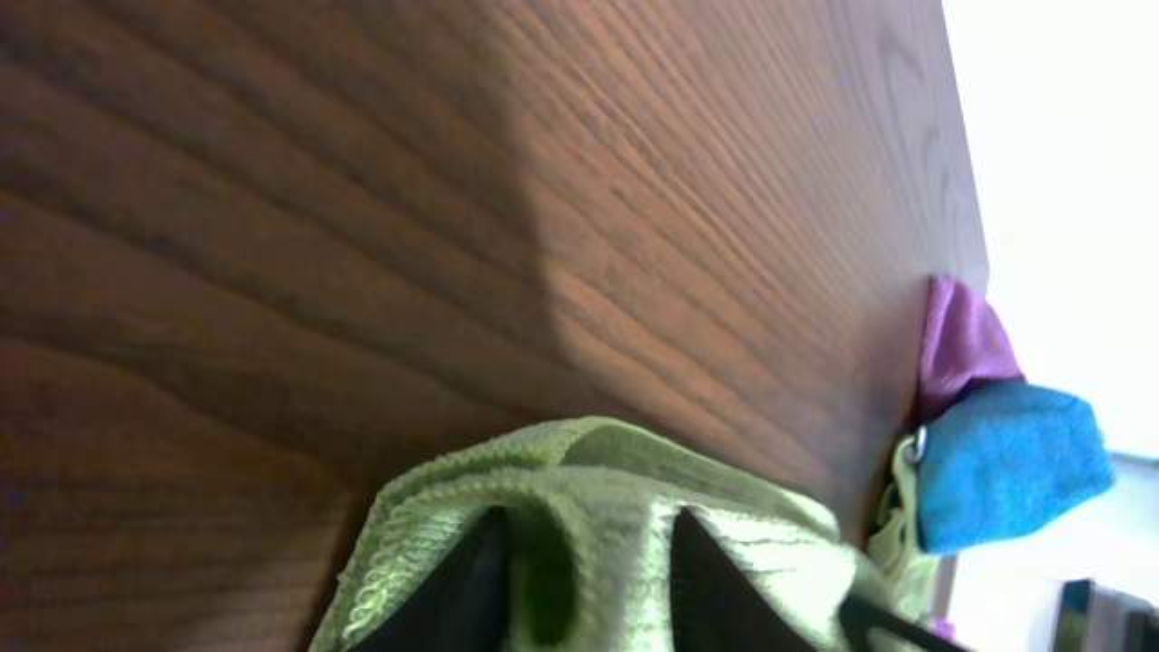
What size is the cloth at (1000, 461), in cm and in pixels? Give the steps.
Actual span ≈ 14.1 cm
Endpoints: (918, 483), (1100, 436)
Span in pixels = sqrt((1100 - 918)^2 + (483 - 436)^2) = 188 px
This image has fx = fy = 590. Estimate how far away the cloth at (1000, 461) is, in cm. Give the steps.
Distance from the camera = focal length * actual span / span in pixels = 590 * 14.1 / 188 = 44.2 cm
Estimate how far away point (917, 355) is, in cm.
49.7
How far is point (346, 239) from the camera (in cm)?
9.6
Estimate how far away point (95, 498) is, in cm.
7.4
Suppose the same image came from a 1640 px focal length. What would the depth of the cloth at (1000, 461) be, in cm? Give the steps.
Distance from the camera = focal length * actual span / span in pixels = 1640 * 14.1 / 188 = 123.0 cm
